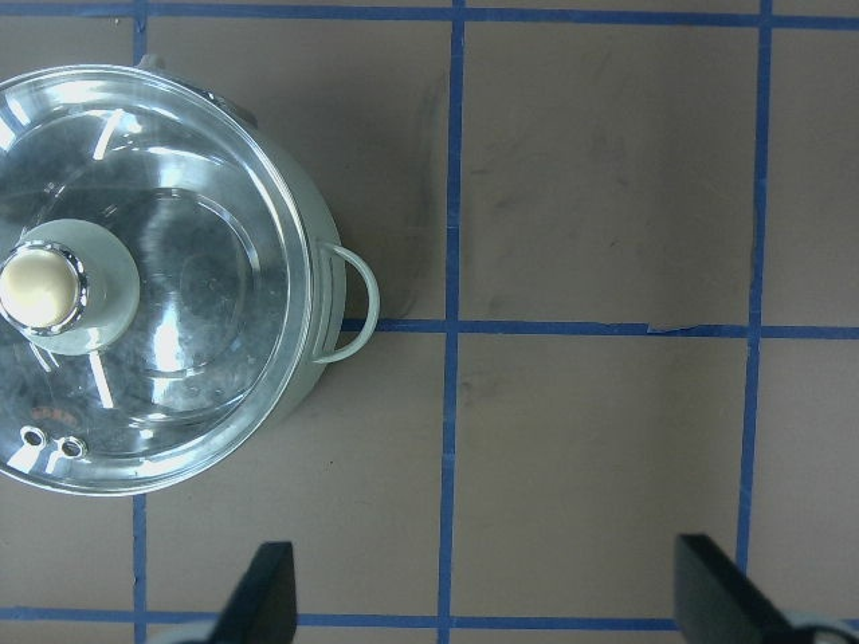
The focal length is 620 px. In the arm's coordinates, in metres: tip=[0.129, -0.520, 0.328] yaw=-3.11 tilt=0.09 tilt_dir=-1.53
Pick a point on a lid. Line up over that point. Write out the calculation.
Lid: at (156, 267)
Where the gripper would land: (450, 394)
Error right in the image ≈ -0.175 m
Error up in the image ≈ 0.093 m
Image right, in the arm's axes = (cos(yaw), sin(yaw)) = (cos(-3.11), sin(-3.11)) = (-1.000, -0.032)
Image up, in the arm's axes = (-sin(yaw), cos(yaw)) = (0.032, -1.000)
Move = error right * image right + error up * image up = -0.175 * (-1.000, -0.032) + 0.093 * (0.032, -1.000) = (0.178, -0.087) m
Goal = tip + move = (0.129, -0.520) + (0.178, -0.087) = (0.307, -0.607) m
Distance to move = sqrt(0.178^2 + (-0.087)^2) = 0.198 m
Lined up to begin with (within 0.02 m)? 0.198 >= 0.02, so no
